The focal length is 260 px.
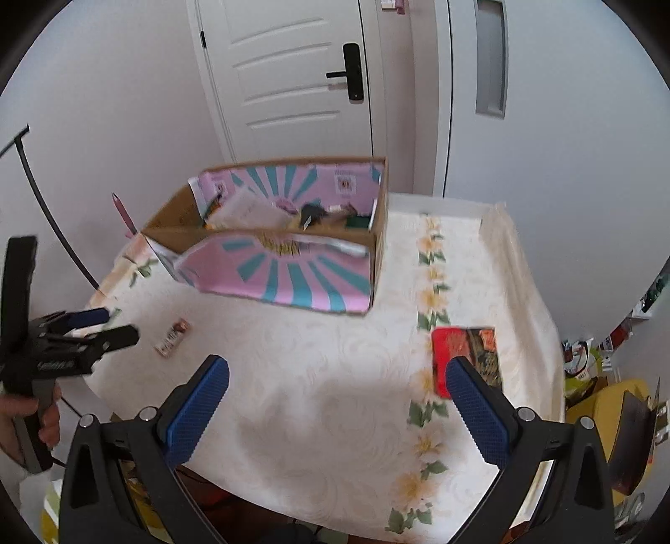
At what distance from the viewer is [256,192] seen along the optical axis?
38.6 cm

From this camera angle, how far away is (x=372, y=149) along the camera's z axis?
1.054 m

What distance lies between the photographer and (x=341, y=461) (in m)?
0.174

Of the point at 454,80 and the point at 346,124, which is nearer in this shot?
the point at 454,80

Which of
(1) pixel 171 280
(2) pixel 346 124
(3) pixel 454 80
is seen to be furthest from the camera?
(2) pixel 346 124

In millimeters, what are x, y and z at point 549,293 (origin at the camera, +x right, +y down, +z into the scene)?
(511, 17, 458)

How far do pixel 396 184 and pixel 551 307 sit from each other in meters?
0.914

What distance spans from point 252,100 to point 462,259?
1211 mm

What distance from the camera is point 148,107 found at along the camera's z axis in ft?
2.124

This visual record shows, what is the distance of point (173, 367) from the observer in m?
0.246

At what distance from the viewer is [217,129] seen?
107.4cm

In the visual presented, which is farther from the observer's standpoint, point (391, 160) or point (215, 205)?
point (391, 160)

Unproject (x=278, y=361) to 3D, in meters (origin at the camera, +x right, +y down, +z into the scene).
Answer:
(-0.057, 0.075, 0.245)

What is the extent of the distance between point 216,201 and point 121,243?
70.0 centimetres

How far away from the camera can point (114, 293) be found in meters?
0.351

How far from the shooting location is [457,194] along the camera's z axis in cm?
36.2

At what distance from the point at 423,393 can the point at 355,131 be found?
3.689 ft

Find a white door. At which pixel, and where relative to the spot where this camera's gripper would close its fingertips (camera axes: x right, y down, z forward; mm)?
(292,83), offset (-192, -937, 740)
